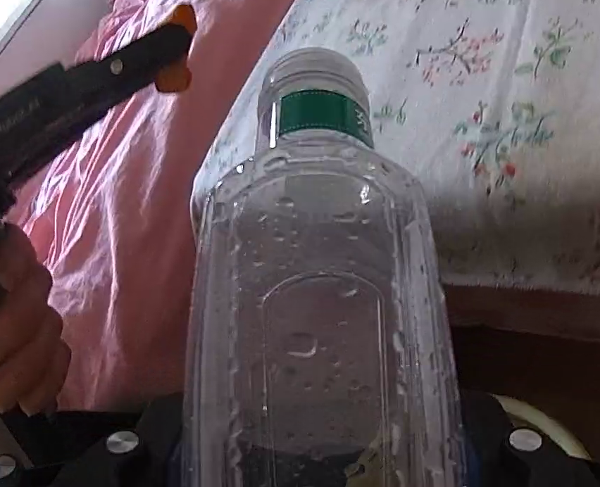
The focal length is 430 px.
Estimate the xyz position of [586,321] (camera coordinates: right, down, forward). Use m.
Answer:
(0.207, 0.056, 0.260)

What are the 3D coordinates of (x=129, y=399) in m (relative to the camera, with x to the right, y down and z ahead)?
(-0.146, 0.131, 0.333)

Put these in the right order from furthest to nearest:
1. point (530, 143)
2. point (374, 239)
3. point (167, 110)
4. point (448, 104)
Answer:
1. point (167, 110)
2. point (448, 104)
3. point (530, 143)
4. point (374, 239)

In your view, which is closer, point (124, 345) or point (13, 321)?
point (13, 321)

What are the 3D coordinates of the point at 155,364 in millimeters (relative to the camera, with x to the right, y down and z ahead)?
(-123, 101, 342)

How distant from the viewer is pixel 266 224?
100mm

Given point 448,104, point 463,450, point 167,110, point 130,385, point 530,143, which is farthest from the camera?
point 167,110

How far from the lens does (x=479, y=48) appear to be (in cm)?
18.7

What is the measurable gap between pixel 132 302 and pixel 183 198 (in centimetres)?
9.7

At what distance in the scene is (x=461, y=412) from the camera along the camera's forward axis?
0.284 ft

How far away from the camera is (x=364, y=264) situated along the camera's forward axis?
95 millimetres

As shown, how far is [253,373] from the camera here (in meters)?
0.09

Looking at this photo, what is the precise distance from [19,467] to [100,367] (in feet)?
0.97

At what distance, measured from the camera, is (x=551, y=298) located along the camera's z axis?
0.24 metres

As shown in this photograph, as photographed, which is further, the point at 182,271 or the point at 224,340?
the point at 182,271

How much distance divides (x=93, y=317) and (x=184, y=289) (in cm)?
8.9

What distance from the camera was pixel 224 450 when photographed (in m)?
0.08

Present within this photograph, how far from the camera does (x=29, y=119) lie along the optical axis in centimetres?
11.2

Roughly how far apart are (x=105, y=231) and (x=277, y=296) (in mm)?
336

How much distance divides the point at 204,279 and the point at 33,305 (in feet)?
0.35

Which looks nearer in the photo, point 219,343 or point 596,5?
point 219,343

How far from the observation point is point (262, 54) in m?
0.39

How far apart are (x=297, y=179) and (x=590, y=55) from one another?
0.14 m
